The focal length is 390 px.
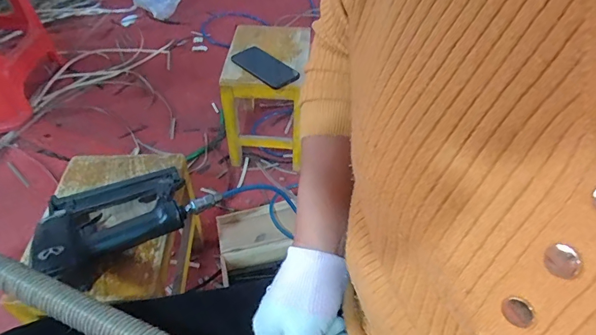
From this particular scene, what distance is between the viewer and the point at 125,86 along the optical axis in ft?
4.139

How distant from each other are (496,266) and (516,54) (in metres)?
0.084

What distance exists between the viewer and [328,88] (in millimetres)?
372

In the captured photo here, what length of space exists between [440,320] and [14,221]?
3.309ft

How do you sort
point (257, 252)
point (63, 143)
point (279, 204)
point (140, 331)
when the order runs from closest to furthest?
point (140, 331)
point (257, 252)
point (279, 204)
point (63, 143)

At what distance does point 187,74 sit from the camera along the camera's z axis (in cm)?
134.0

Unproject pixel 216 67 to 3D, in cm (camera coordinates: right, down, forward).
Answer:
(-28.5, -34.7, 137.0)

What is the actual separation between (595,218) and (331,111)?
0.252 m

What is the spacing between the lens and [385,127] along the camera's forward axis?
0.188 meters

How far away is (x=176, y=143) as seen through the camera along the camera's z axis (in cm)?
112.9

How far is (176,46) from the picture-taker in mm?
1460

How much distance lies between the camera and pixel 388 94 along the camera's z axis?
0.617 ft

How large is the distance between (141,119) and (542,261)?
1.155m

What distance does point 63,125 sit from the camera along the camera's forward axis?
1116 millimetres

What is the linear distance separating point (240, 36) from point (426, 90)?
0.880 meters

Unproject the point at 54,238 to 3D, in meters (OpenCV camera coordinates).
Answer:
(-0.316, 0.092, 0.511)

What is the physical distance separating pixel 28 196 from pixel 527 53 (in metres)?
1.110

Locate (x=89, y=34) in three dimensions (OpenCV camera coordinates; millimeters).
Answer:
(-785, -500, 1485)

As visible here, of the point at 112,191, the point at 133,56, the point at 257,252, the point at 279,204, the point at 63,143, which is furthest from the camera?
the point at 133,56

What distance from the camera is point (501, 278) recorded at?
0.526 ft

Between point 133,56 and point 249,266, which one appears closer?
point 249,266

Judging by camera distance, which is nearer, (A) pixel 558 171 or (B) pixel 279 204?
(A) pixel 558 171

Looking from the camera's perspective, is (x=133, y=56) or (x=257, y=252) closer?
(x=257, y=252)
